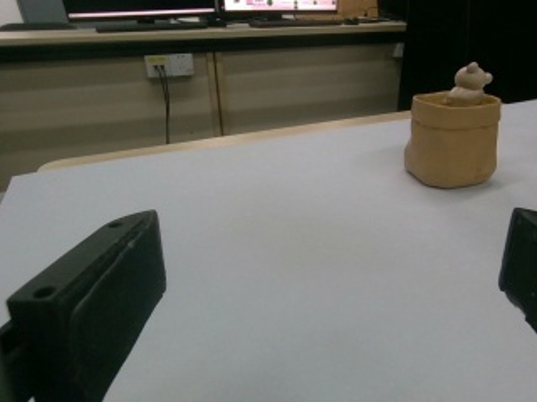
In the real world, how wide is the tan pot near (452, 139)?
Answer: 0.076 meters
